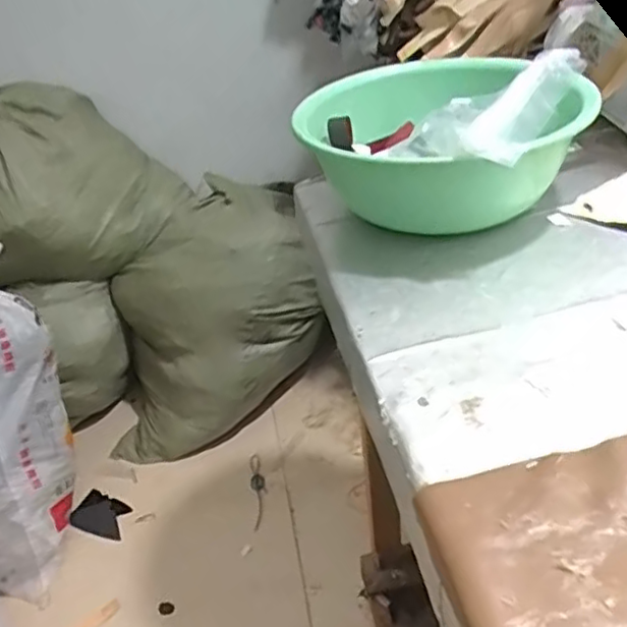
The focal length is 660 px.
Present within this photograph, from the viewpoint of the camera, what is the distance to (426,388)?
0.52 metres

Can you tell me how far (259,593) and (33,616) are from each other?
0.42 metres

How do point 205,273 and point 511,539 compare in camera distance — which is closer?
point 511,539

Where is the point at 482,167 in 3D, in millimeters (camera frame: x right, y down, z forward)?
(158, -136, 615)

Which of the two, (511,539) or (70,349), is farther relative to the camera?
(70,349)

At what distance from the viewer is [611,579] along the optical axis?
375mm

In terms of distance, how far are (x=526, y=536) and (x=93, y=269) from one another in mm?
1282

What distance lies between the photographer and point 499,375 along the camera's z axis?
0.53 meters

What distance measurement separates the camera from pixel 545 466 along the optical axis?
0.44 metres

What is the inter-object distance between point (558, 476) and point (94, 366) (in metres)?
1.25

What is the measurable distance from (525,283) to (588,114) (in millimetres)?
187

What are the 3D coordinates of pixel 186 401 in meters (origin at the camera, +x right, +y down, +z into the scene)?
(-0.278, 0.193, 1.443)

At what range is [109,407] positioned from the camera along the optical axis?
5.223 feet

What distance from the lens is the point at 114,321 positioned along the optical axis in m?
1.49

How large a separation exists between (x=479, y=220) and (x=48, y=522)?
3.429ft

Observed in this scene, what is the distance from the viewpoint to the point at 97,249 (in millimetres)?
1451

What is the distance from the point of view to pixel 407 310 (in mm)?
609

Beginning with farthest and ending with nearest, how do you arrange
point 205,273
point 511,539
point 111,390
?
point 111,390 > point 205,273 > point 511,539

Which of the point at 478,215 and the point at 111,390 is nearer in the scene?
the point at 478,215

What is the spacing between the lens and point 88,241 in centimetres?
141.9

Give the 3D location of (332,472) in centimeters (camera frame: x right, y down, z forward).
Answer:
(4.0, 33.8, 139.9)

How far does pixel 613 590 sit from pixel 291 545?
0.96 m

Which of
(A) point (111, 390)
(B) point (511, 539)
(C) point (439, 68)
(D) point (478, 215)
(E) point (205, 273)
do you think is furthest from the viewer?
(A) point (111, 390)
